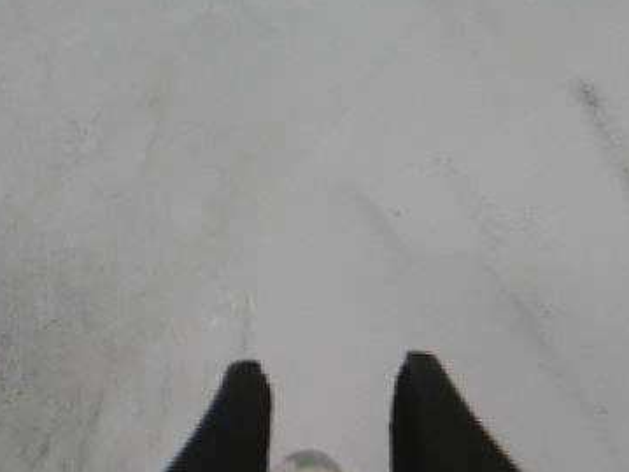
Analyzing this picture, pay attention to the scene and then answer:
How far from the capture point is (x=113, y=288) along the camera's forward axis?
0.274m

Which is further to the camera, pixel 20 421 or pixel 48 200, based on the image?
pixel 48 200

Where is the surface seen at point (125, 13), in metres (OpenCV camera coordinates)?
(-0.069, -0.082, 0.312)

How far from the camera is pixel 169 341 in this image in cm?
26.2

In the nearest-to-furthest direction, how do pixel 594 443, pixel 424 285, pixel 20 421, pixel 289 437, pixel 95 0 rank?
pixel 289 437 → pixel 594 443 → pixel 424 285 → pixel 20 421 → pixel 95 0

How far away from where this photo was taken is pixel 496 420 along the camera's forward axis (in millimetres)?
224

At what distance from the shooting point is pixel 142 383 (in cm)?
26.0

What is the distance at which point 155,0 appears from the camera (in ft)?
1.014

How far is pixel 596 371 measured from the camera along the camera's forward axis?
22.0cm

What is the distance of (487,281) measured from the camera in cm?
23.6

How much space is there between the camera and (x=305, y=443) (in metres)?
0.238

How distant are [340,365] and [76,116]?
0.135 metres

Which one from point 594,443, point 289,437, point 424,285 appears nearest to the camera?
point 289,437

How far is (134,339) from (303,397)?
5.9 cm

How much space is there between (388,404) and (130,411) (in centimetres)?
17.2

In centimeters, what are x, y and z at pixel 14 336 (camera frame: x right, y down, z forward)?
(-9.6, 3.2, 27.9)

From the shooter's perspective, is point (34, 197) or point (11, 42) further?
point (11, 42)

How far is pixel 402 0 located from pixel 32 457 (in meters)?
0.181

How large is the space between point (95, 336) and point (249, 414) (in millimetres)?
184

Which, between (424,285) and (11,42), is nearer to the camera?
(424,285)

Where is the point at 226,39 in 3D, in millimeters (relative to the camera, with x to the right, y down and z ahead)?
(-30, -68, 293)

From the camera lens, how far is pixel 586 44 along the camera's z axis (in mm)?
250
